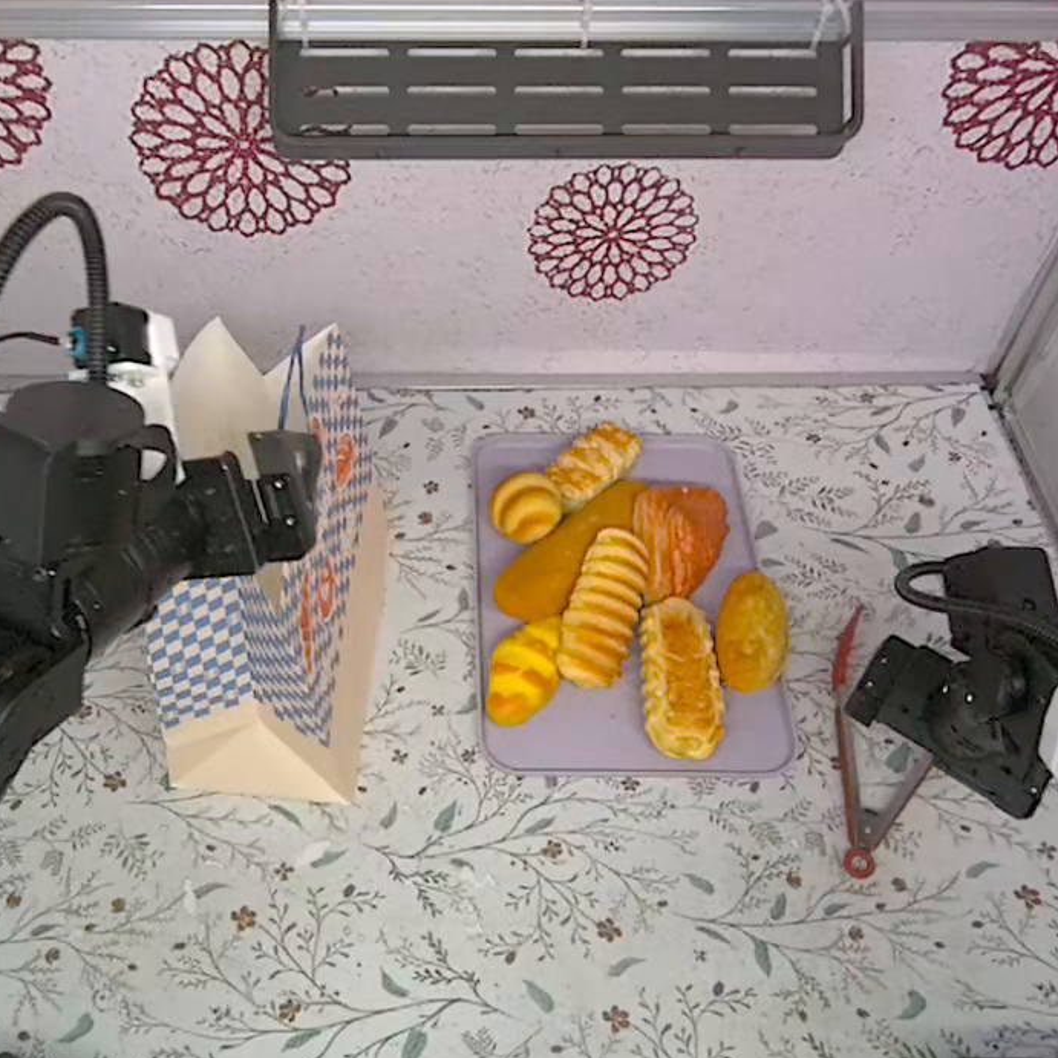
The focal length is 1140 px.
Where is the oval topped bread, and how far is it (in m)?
(683, 694), 0.950 m
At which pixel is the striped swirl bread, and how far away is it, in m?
(594, 642), 0.963 m
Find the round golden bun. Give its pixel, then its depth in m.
(754, 619), 0.987 m
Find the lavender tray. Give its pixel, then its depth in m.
(582, 728), 0.967 m
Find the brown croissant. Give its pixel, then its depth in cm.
(685, 529), 102.8 cm
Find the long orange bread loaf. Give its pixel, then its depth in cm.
(538, 585), 102.9 cm
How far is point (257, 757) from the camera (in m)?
0.921
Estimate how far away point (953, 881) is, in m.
0.895
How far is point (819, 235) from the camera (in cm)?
113.9
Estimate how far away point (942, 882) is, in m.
0.894
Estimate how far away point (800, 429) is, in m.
1.208
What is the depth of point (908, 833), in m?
0.918
